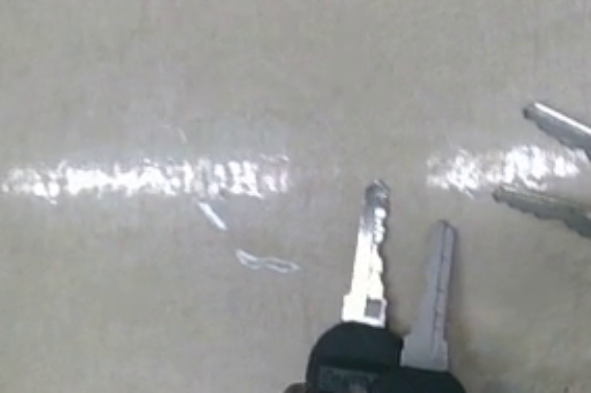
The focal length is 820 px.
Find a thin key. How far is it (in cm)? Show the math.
Position in the image: (365, 302)
Endpoints: (363, 322), (386, 185)
Size in the image = sqrt((386 - 363)^2 + (322 - 185)^2) = 139 px
Actual size ≈ 3.5 cm
Distance = focal length * actual size / size in the image = 820 * 3.5 / 139 = 20.6 cm
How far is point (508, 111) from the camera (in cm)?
19.5
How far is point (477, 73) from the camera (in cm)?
19.6
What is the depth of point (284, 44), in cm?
20.8
